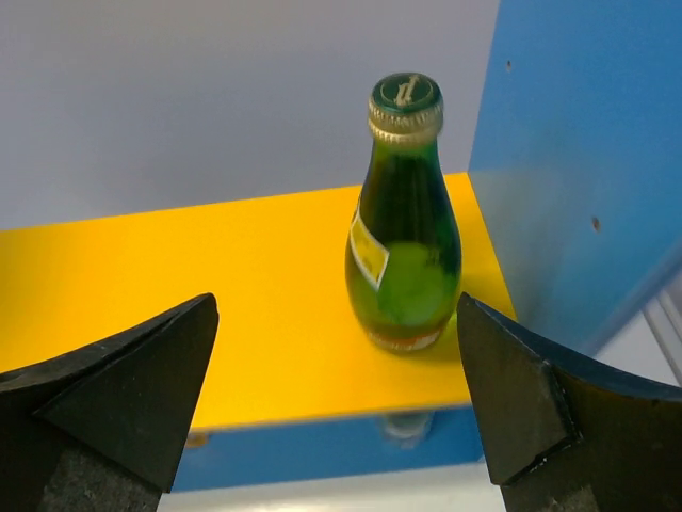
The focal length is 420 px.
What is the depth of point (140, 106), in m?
0.473
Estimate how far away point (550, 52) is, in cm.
20.8
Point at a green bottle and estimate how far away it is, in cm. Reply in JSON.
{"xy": [403, 250], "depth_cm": 20.3}
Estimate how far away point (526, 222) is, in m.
0.262
